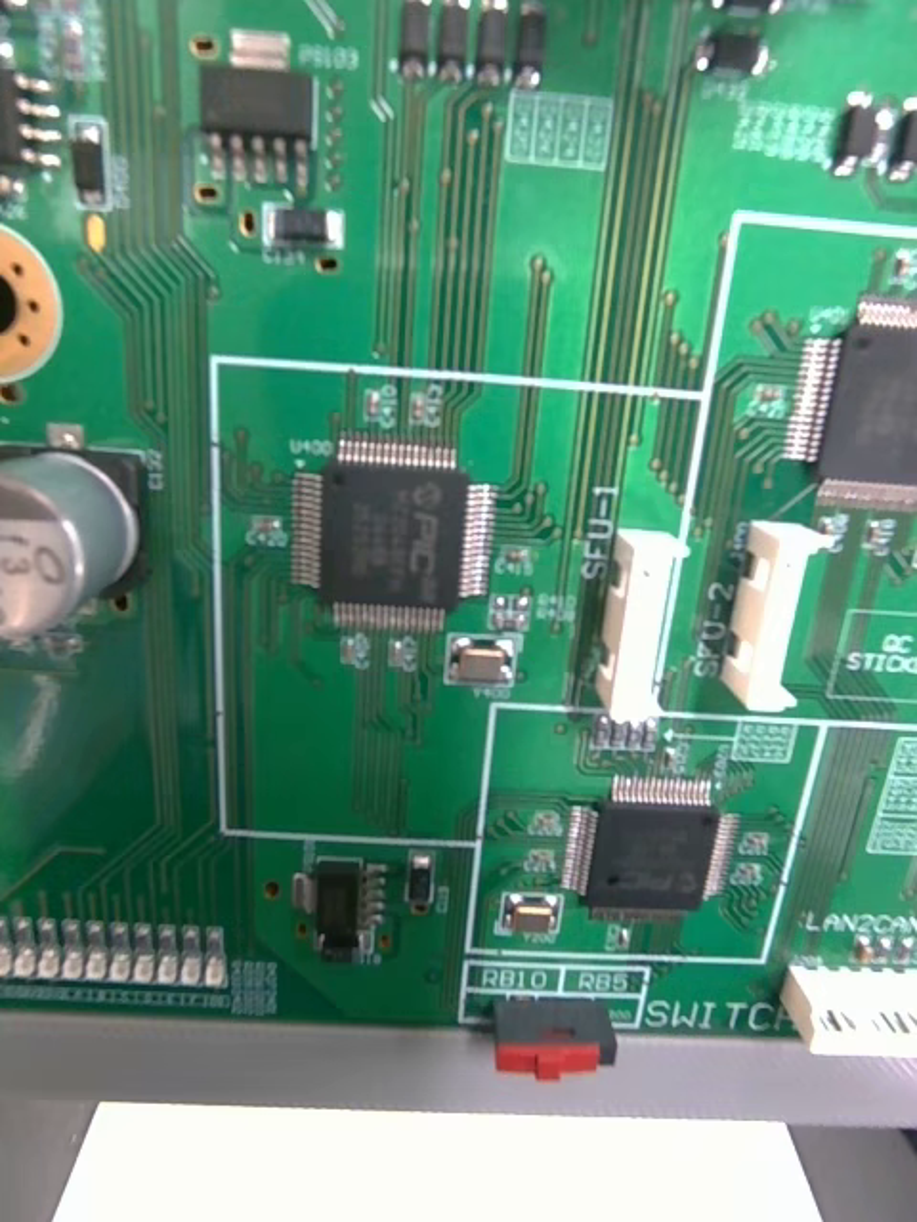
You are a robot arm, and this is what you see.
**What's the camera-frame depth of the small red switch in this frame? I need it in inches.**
2.5 inches

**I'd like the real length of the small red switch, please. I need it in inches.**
0.4 inches

